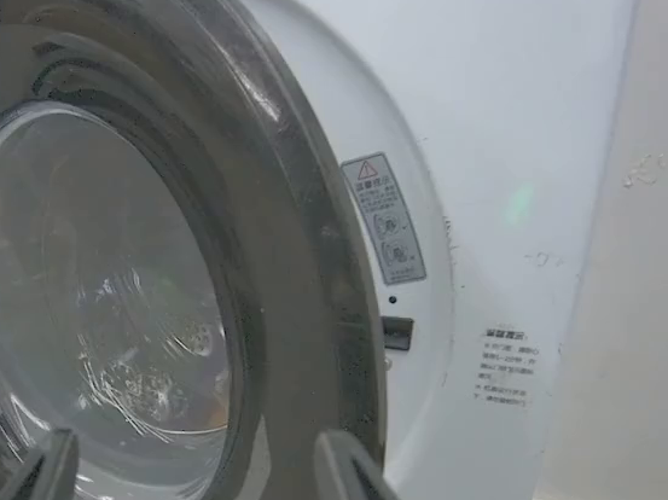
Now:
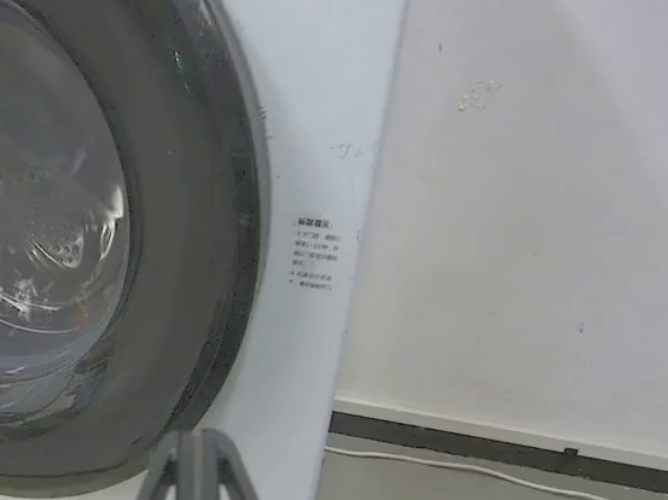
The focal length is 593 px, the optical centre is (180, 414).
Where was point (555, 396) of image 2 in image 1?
out of view
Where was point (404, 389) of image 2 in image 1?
[567, 484]
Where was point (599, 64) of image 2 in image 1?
out of view
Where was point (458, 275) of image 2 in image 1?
[630, 361]
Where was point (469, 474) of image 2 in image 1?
out of view
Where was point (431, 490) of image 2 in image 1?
out of view
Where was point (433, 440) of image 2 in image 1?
out of view
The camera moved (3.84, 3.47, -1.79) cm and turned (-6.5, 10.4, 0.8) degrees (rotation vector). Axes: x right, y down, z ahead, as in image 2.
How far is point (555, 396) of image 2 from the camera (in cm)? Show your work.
Match in image 1: out of view, so can't triangulate
Depth ≈ 91.2 cm
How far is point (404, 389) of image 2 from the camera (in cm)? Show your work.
Match in image 1: (567, 484)
Lens distortion: too large to triangulate
Depth ≈ 98.7 cm
